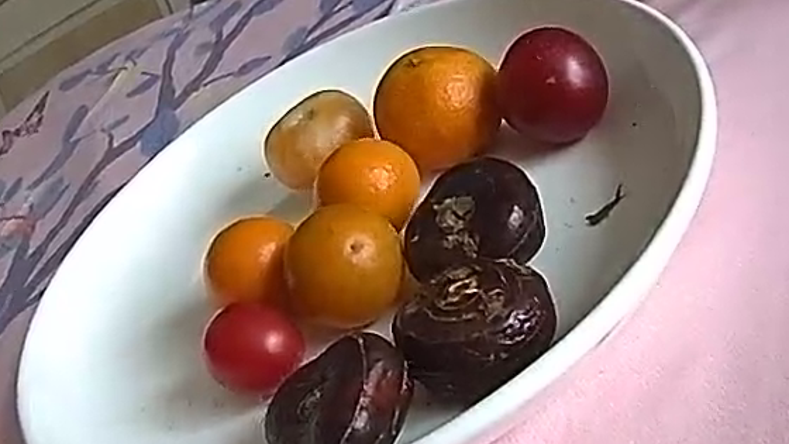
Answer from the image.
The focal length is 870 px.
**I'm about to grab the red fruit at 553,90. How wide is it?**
Around 0.036m

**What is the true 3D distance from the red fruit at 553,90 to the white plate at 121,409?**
Around 0.180m

